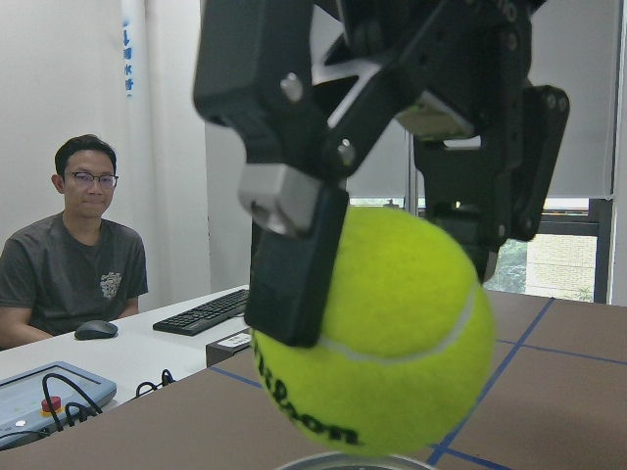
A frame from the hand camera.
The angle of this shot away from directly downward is 82 degrees.
